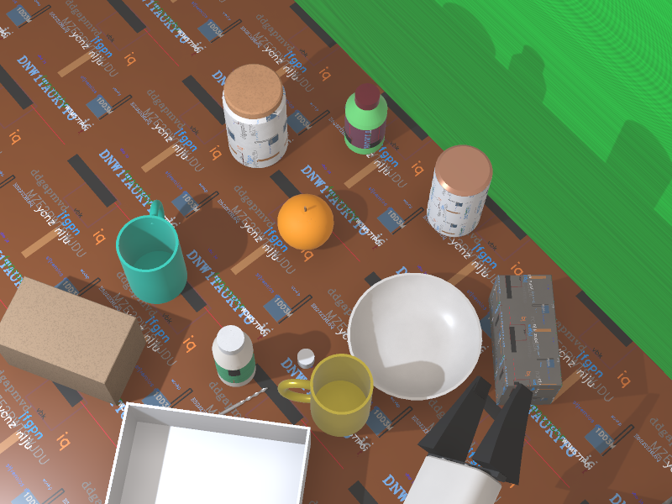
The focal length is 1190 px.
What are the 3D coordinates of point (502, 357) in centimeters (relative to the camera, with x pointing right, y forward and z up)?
(18.5, 132.4, -11.7)

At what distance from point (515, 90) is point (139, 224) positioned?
69.0 centimetres

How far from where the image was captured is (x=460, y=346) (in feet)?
4.56

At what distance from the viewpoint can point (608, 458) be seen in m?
1.35

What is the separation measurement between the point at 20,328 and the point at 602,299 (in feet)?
3.46

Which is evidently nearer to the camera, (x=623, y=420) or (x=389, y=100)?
(x=623, y=420)

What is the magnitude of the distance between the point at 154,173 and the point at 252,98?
0.618ft

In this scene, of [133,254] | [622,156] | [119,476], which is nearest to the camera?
[119,476]

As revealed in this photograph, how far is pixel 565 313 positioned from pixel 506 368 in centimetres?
14.9

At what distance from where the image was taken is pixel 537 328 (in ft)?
4.37

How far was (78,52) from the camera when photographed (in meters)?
1.55

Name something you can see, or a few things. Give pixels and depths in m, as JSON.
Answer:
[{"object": "bowl", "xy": [415, 335], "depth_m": 1.403}, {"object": "mug", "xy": [337, 393], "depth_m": 1.374}]

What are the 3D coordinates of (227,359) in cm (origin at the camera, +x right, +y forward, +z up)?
(-11.9, 130.3, -11.7)

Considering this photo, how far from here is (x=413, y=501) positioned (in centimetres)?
118.1

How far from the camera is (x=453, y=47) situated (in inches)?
73.64

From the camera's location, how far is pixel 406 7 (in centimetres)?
191.4

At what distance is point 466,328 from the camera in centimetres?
139.0

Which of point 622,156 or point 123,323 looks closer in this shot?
point 123,323
